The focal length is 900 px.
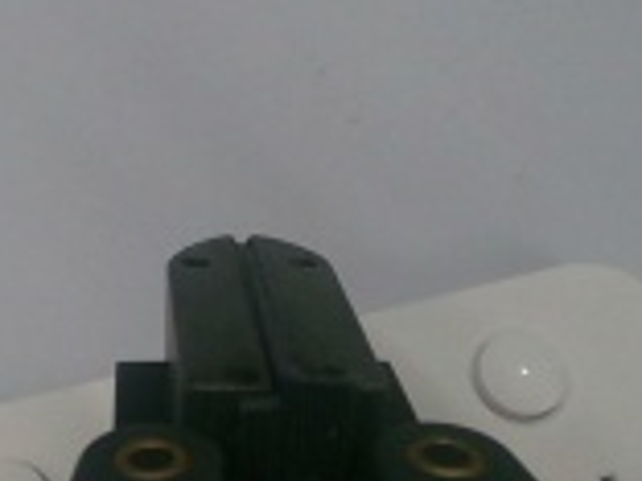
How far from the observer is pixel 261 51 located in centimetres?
21.4

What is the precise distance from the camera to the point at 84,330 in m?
0.17

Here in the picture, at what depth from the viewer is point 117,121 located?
0.650 ft

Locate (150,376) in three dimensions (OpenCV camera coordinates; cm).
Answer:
(-1.7, 1.3, 8.5)

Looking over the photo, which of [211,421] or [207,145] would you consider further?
[207,145]

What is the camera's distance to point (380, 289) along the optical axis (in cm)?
19.2

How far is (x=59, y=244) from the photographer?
182 millimetres

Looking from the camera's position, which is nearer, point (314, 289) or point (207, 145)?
point (314, 289)

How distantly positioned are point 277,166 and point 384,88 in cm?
3.4

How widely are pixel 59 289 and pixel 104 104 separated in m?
0.05

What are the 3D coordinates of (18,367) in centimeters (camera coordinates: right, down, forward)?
(-5.9, 2.5, 16.9)

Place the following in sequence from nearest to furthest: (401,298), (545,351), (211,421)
(211,421) < (545,351) < (401,298)

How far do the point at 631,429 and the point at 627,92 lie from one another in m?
0.10

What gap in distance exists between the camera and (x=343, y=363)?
78 millimetres

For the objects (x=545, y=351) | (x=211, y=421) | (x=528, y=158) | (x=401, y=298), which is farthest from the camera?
(x=528, y=158)

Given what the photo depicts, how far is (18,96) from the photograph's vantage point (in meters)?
0.20

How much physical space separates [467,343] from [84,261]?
0.256 ft

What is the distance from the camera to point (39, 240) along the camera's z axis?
0.596 feet

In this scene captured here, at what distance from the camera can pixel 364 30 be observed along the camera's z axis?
222mm

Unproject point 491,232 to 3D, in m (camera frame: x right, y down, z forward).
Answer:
(0.035, -0.002, 0.203)

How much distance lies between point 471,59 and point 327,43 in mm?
34

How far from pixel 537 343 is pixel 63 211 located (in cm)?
9.7
